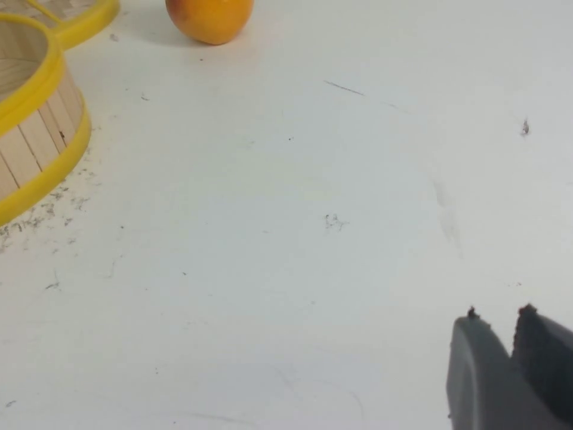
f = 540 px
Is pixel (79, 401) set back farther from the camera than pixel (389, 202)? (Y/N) N.
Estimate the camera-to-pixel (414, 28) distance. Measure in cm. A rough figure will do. Roughly 49 cm.
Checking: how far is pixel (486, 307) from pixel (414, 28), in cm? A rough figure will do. Roughly 31 cm.
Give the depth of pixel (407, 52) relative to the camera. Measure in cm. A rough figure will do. Roughly 46 cm.
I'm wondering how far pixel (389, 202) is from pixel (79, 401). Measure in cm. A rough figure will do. Roughly 20 cm.
